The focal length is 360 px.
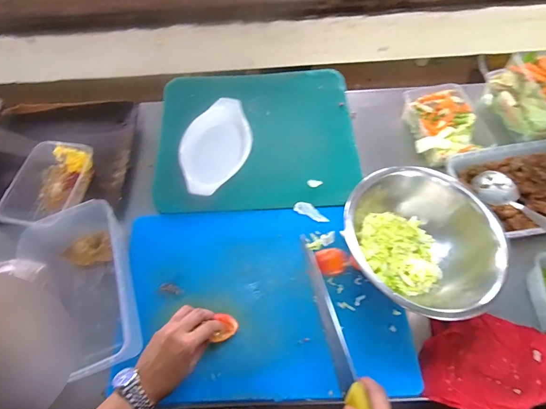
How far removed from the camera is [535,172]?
0.633 metres

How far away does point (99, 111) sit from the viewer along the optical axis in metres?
0.792

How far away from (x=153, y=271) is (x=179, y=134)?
0.267 m

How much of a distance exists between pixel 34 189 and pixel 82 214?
0.152 m

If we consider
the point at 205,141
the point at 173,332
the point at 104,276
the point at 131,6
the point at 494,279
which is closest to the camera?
the point at 131,6

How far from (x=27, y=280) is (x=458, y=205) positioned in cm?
67.0

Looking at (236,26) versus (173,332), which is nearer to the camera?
(236,26)

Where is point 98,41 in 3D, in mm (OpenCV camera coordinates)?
(-75, -70, 149)

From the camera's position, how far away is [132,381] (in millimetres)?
428

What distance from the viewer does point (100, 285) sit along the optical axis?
0.565m

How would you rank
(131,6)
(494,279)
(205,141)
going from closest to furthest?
(131,6) < (494,279) < (205,141)

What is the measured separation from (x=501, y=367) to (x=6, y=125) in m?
1.004

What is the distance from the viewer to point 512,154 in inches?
25.35

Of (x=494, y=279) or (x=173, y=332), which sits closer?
(x=173, y=332)

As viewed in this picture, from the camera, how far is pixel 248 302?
0.564 meters

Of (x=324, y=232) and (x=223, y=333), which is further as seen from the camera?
(x=324, y=232)

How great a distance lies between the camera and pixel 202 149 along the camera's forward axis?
65.8 centimetres

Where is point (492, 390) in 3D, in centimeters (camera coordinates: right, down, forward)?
(30.7, 26.2, 51.9)

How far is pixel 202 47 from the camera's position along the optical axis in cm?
15.8

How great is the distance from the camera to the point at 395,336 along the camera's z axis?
543mm

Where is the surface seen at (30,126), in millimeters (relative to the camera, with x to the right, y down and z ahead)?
(-530, -170, 745)

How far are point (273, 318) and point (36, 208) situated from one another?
1.577 ft

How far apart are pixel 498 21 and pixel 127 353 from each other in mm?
555
